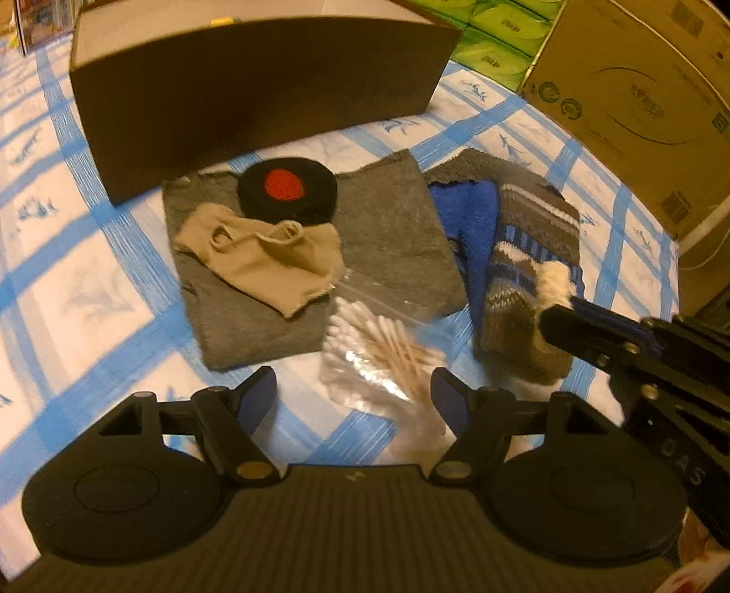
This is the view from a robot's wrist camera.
What is the distance between the camera and point (144, 530) in centimeters? Reply in plain English. Seen from the camera, point (144, 530) lies at a depth of 3.7 centimeters.
What's the distance between point (561, 363) and point (582, 379) in centimeters? Reply in plain English. Point (561, 363) and point (582, 379) are 5.5 centimeters apart.
Say how far point (68, 280) is from point (355, 62). Report lengths in centimeters. Reply in plain English. The distance from point (68, 280) to point (355, 62) is 27.4 centimeters.
